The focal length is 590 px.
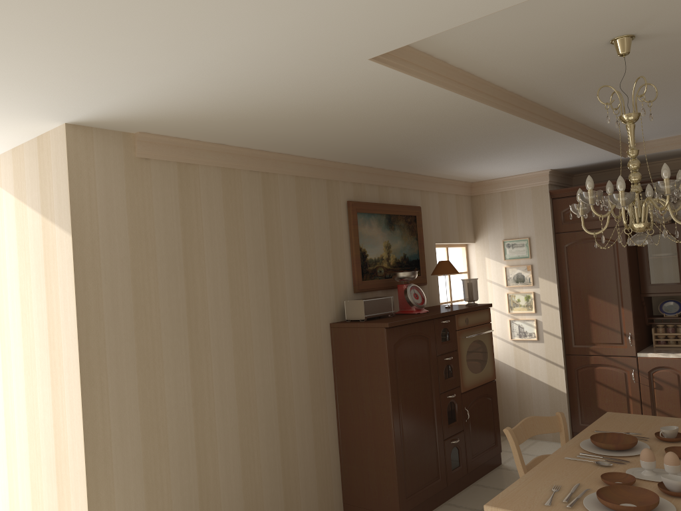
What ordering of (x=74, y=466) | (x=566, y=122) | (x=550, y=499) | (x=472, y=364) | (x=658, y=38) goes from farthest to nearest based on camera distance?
1. (x=472, y=364)
2. (x=566, y=122)
3. (x=74, y=466)
4. (x=658, y=38)
5. (x=550, y=499)

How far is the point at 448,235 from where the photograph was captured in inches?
217

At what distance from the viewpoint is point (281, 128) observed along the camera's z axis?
3222mm

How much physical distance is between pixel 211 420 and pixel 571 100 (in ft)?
9.13

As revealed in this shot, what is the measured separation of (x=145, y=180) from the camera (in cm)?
312

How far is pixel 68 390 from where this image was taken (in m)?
2.85

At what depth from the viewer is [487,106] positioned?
121 inches

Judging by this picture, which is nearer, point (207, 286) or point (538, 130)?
point (207, 286)

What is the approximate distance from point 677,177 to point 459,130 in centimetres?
133

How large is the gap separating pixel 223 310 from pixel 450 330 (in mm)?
1845

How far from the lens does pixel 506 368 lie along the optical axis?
5.72 meters

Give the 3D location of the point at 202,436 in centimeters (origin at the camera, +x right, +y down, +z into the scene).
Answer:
(-76, 100, 327)

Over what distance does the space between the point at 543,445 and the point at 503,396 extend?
582 millimetres

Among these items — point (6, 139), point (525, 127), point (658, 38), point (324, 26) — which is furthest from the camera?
point (525, 127)

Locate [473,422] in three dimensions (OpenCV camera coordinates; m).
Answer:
(1.05, 1.31, 4.63)

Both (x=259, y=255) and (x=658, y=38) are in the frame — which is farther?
(x=259, y=255)

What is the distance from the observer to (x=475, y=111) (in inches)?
124

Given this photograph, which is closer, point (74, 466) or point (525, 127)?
point (74, 466)

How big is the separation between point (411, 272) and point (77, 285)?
244 centimetres

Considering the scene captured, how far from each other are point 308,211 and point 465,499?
2358mm

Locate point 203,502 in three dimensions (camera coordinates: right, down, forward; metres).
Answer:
(-0.75, 1.36, 3.24)

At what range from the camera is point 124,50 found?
6.64 feet

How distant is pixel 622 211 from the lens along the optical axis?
91.8 inches
